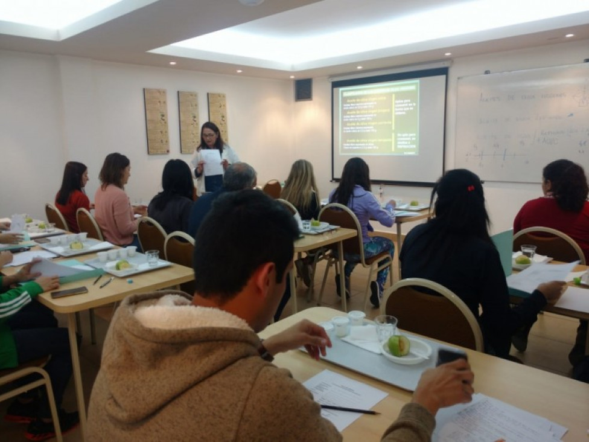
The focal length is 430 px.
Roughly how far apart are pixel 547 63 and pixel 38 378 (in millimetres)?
5718

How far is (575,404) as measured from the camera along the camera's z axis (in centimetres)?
108

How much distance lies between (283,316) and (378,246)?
3.43 feet

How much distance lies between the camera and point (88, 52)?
4920 millimetres

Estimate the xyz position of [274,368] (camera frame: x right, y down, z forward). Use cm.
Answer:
(-3, 24, 70)

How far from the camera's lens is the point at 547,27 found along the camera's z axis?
14.2 ft

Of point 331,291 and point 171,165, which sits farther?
point 331,291

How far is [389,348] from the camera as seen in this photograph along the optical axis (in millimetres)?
1322

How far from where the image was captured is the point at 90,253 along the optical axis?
9.17 ft

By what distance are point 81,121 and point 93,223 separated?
7.54 ft

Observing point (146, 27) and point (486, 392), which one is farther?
point (146, 27)

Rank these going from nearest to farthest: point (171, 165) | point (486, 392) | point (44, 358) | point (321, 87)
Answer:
point (486, 392) < point (44, 358) < point (171, 165) < point (321, 87)

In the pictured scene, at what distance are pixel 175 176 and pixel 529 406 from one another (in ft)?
9.17

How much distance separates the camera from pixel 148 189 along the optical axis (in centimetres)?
599

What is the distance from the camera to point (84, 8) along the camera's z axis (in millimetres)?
4339

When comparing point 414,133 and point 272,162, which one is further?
point 272,162

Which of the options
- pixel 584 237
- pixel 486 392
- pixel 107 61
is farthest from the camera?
pixel 107 61

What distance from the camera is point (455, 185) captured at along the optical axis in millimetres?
1743

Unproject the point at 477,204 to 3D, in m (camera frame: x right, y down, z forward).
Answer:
(0.74, -0.06, 1.73)

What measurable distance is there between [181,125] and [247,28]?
5.46ft

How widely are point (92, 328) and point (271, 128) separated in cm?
492

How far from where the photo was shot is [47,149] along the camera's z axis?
515 cm

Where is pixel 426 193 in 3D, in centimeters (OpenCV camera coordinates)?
(191, -40, 624)
